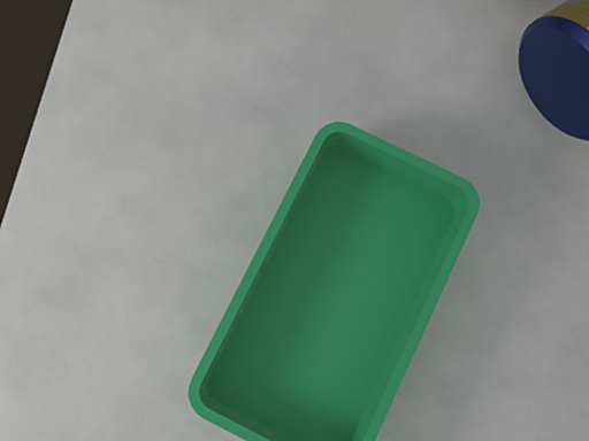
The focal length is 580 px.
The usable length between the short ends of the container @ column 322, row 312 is 15.6 centimetres.
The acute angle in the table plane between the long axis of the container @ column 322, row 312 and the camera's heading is 23 degrees.
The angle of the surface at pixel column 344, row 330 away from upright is 90 degrees.
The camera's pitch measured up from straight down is 9 degrees.
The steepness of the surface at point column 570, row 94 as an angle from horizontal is 90 degrees.
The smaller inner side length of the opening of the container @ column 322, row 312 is 8.3 centimetres.
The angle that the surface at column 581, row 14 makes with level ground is 37 degrees.
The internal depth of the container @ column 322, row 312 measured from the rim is 2.8 centimetres.
